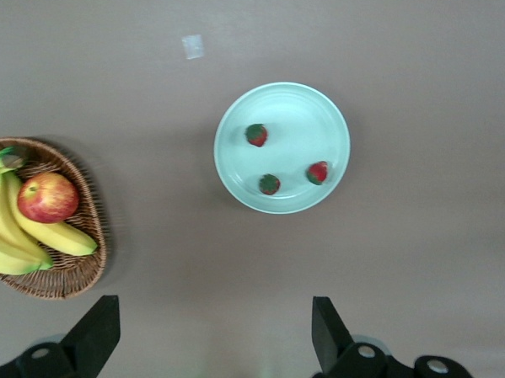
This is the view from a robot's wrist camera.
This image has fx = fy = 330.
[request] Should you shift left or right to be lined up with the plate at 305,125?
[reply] right
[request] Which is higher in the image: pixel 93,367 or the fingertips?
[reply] The fingertips.
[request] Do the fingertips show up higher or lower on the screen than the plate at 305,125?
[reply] Lower.
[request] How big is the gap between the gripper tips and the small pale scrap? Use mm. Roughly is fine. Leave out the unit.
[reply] 385
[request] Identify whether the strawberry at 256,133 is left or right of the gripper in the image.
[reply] right
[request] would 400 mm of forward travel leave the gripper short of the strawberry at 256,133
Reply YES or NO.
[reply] NO.
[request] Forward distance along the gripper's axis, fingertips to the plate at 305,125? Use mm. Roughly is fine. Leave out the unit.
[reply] 331
